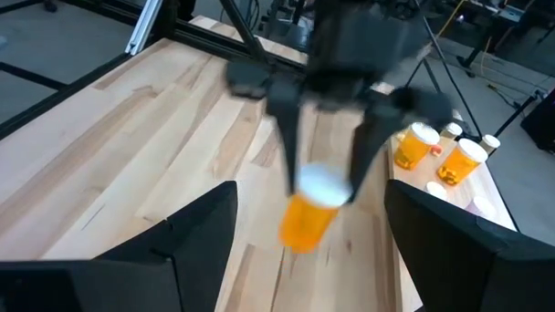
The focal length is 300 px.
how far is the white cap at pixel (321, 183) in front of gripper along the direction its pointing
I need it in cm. 11.0 cm
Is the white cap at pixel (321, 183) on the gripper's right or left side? right
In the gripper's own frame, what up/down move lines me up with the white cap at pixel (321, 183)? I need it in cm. 5.4 cm down
